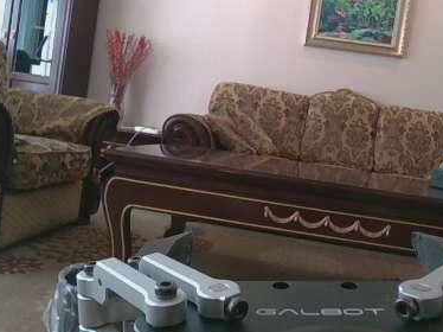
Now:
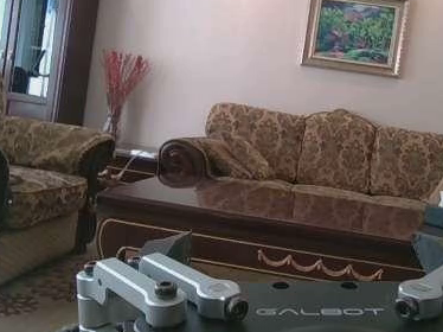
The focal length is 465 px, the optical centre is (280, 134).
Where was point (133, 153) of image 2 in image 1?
[136, 129]
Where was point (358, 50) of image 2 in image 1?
[361, 30]
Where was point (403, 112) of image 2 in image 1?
[407, 92]
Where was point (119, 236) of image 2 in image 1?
[125, 194]
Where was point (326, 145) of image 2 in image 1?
[330, 123]
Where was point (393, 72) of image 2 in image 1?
[397, 52]
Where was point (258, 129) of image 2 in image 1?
[262, 108]
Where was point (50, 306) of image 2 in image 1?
[54, 267]
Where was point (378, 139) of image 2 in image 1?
[382, 117]
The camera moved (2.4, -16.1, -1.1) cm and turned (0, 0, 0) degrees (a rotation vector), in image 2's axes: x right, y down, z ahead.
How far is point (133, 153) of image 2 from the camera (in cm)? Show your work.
Match in image 1: (136, 129)
Lens distortion: small
With the camera's turn undone = (136, 129) rotated by (0, 0, 0) degrees = (136, 129)
Parallax in y = 129 - 153 = -24 px
Pixels from centre = 129 - 134 = -5 px
Depth = (focal length × move down - pixels from centre × move ahead) / parallax = (465 × (-16.1) - (-5) × (-1.1)) / (-24) = (-7486.5 - 5.5) / (-24) = -7492 / (-24) = 312.2 cm
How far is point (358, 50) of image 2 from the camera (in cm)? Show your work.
Match in image 1: (361, 30)
Lens distortion: small
With the camera's turn undone = (361, 30) rotated by (0, 0, 0) degrees = (361, 30)
Parallax in y = 30 - 50 = -20 px
Pixels from centre = 30 - 134 = -104 px
Depth = (focal length × move down - pixels from centre × move ahead) / parallax = (465 × (-16.1) - (-104) × (-1.1)) / (-20) = (-7486.5 - 114.4) / (-20) = -7600.9 / (-20) = 380.0 cm
